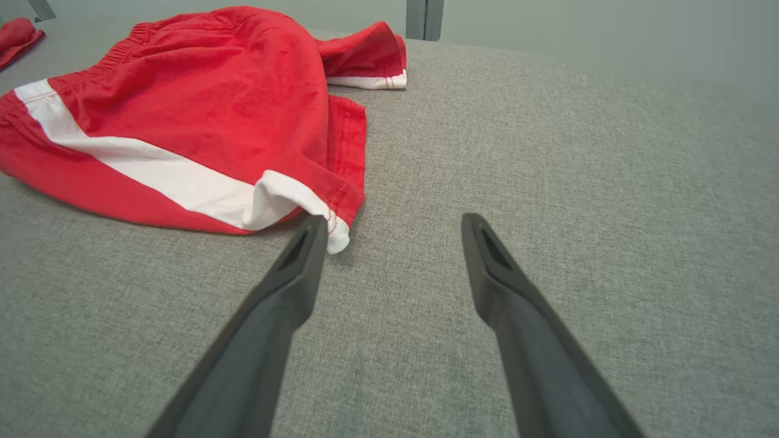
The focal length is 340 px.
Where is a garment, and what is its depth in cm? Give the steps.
Location: (196, 135)
Edges: (21, 86), (364, 138)
Size in the image = sqrt((364 - 21)^2 + (138 - 86)^2) = 347 px
Actual size ≈ 23.5 cm
Depth = focal length * actual size / size in the image = 340 * 23.5 / 347 = 23.0 cm
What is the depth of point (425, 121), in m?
0.257
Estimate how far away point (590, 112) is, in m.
0.272
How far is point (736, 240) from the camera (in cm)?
19.0
